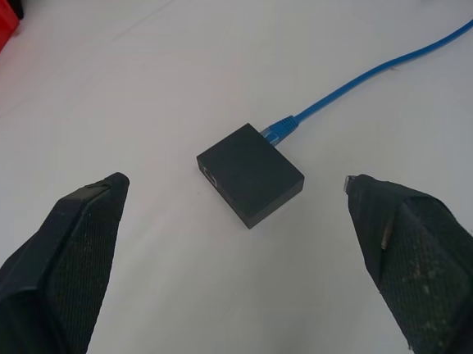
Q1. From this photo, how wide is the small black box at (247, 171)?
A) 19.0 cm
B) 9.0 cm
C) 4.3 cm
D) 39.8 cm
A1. C)

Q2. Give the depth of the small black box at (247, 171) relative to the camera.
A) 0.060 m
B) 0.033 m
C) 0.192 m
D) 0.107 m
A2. C)

